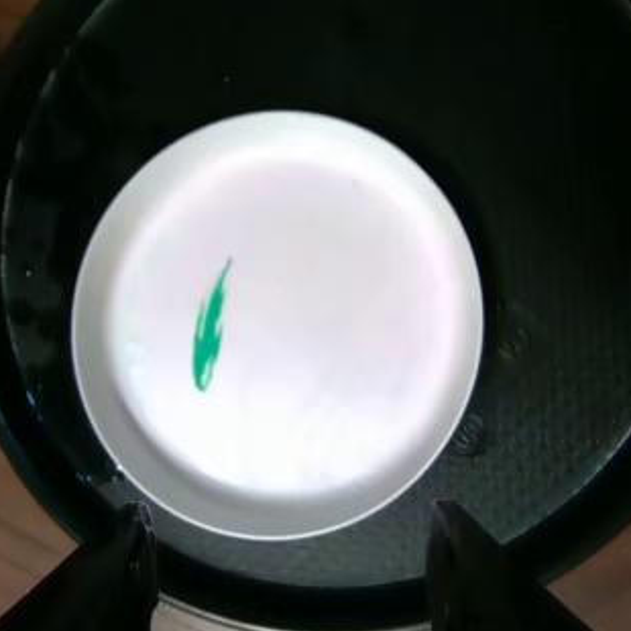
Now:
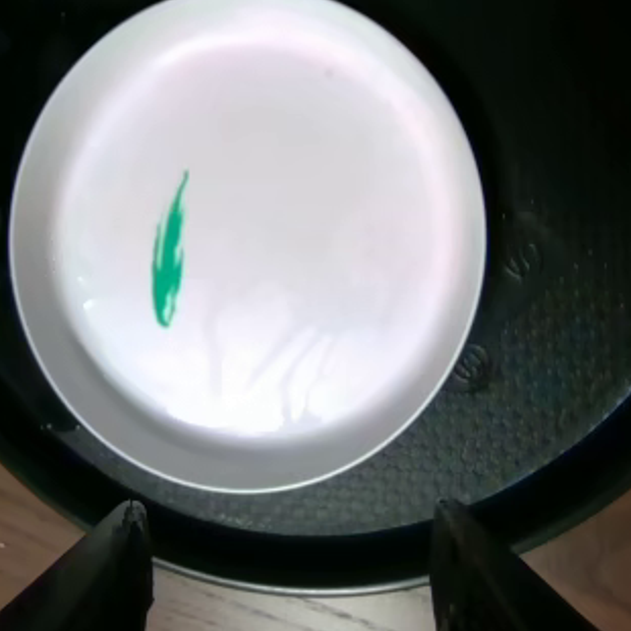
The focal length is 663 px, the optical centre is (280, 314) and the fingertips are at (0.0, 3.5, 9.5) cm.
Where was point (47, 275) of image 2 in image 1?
[101, 341]
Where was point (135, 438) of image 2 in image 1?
[168, 488]
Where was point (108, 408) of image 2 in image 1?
[147, 460]
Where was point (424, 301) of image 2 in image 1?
[429, 376]
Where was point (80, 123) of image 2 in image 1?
[141, 216]
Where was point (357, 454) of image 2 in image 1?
[366, 508]
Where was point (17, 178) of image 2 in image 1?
[85, 256]
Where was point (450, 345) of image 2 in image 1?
[452, 414]
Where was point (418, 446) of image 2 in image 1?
[422, 506]
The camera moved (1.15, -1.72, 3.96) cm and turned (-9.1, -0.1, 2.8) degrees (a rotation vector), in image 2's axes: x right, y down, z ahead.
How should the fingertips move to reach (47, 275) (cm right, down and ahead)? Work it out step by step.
Same point in image 1: (101, 341)
Lens distortion: small
Corrected for the turn = (101, 341) rotated by (9.1, 0.1, -2.8) degrees = (100, 244)
Shift in x = 100 - 47 = 53 px
Pixels from centre = 100 - 280 = -180 px
Depth = (focal length · move right - pixels from centre · move ahead) / shift = (663 · 1.15 - (-180) · 3.96) / 53 = (762.45 - (-712.8)) / 53 = 1475.25 / 53 = 27.8 cm
Right of the camera = (x - centre x) · depth / focal length = (47 - 280) · 27.8 / 663 = -9.8 cm
Down from the camera = (y - centre y) · depth / focal length = (275 - 314) · 27.8 / 663 = -1.6 cm
Offset = (right, down, depth) - fingertips = (-9.8, -1.6, 27.8) - (0.0, 3.5, 9.5) = (-9.8, -5.1, 18.3) cm
Would the fingertips close on that exact spot? no
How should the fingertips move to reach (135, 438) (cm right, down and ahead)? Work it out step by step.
Same point in image 1: (168, 488)
Lens distortion: small
Corrected for the turn = (168, 488) rotated by (9.1, 0.1, -2.8) degrees = (178, 384)
Shift in y = 384 - 438 = -54 px
Pixels from centre = 384 - 314 = 70 px
Depth = (focal length · move down - pixels from centre · move ahead) / shift = (663 · (-1.72) - 70 · 3.96) / (-54) = (-1140.36 - 277.2) / (-54) = -1417.56 / (-54) = 26.3 cm
Right of the camera = (x - centre x) · depth / focal length = (135 - 280) · 26.3 / 663 = -5.8 cm
Down from the camera = (y - centre y) · depth / focal length = (438 - 314) · 26.3 / 663 = 4.9 cm
Offset = (right, down, depth) - fingertips = (-5.8, 4.9, 26.3) - (0.0, 3.5, 9.5) = (-5.8, 1.4, 16.8) cm
Would the fingertips close on that exact spot? no
